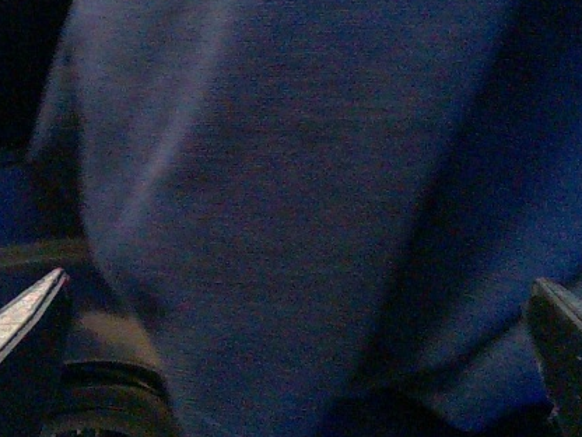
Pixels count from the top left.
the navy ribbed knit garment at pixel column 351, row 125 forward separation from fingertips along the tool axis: 5 mm
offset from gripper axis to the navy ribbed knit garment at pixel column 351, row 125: 8 mm to the right; 30 mm up
